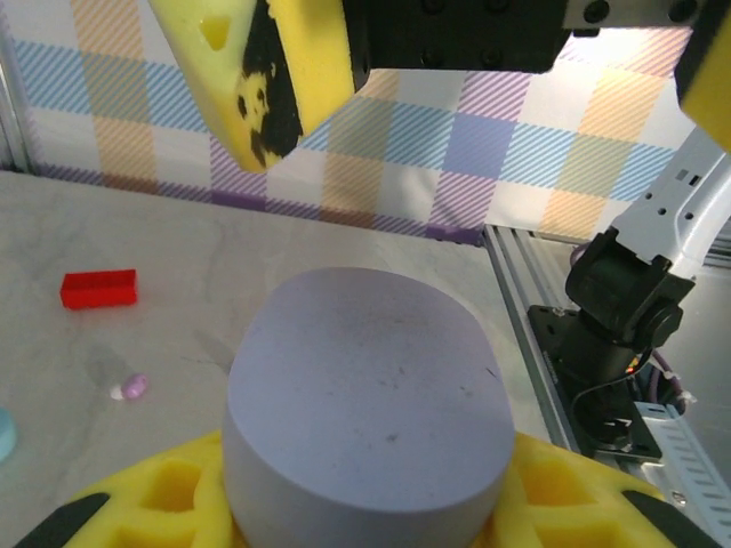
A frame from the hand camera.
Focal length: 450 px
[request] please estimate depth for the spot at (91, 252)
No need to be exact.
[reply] 20 inches
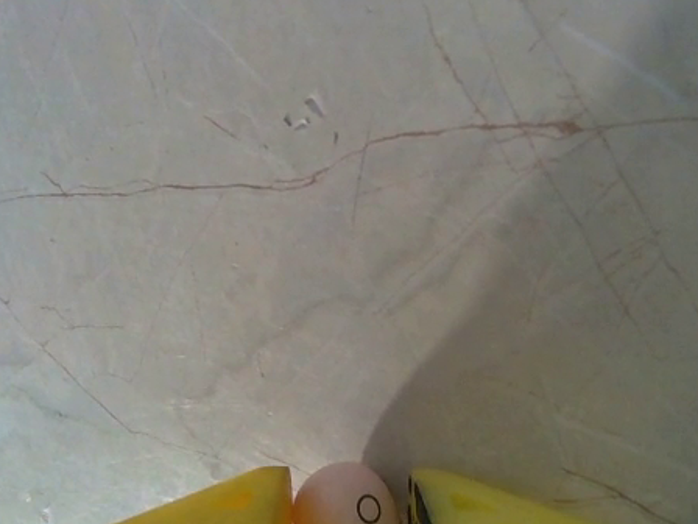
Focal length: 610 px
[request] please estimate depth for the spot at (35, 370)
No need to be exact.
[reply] 6 inches
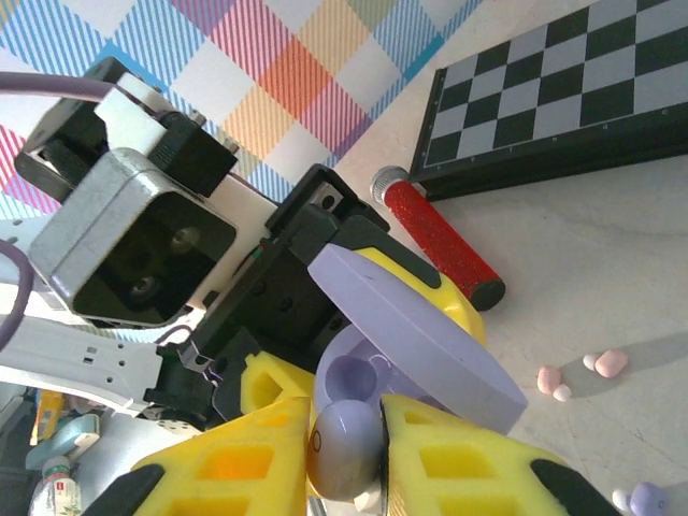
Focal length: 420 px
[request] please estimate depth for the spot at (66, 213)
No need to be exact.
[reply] 4 inches
